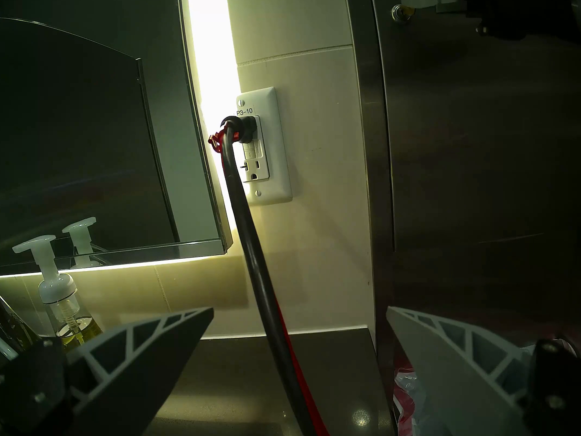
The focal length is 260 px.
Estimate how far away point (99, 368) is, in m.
0.060
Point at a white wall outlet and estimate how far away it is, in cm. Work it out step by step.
Location: (262, 161)
Edge pixels: (250, 91), (268, 204)
Span in pixels = sqrt((268 - 250)^2 + (204 - 91)^2) = 114 px
True span ≈ 12.1 cm
Distance = focal length * true span / span in pixels = 260 * 12.1 / 114 = 27.6 cm
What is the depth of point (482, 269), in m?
0.314
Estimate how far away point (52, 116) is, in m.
0.234
